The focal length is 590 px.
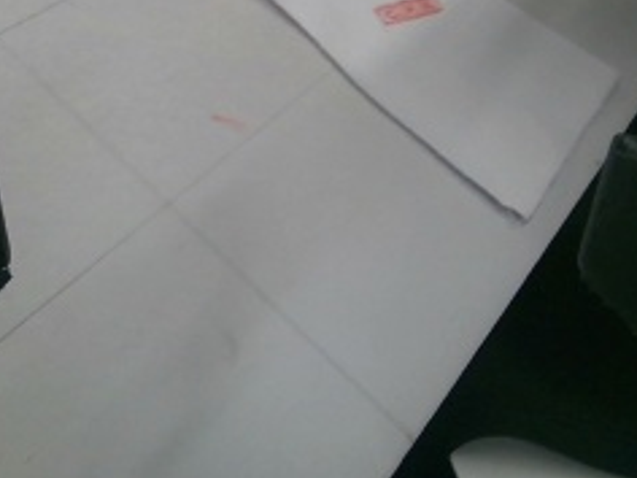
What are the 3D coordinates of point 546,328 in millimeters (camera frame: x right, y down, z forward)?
(85, 33, 232)

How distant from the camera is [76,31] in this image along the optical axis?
21.0 centimetres

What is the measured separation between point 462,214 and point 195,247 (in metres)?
0.10

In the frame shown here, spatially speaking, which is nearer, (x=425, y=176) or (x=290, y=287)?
(x=290, y=287)

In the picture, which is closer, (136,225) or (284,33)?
(136,225)

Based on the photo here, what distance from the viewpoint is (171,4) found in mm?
229

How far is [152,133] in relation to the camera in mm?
202

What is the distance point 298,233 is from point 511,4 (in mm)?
176

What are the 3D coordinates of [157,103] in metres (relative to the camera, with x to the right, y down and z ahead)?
(-0.059, -0.049, 0.208)

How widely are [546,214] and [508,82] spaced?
0.214 ft

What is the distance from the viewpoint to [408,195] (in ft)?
0.74

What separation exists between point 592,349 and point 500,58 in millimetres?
131

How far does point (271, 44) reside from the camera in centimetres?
23.6

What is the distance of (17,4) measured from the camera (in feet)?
0.68

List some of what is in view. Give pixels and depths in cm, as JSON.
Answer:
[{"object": "sheet", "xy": [435, 49], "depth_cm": 26.2}]

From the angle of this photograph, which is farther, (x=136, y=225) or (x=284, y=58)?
(x=284, y=58)

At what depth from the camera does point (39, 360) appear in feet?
0.52

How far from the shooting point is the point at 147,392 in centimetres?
16.6
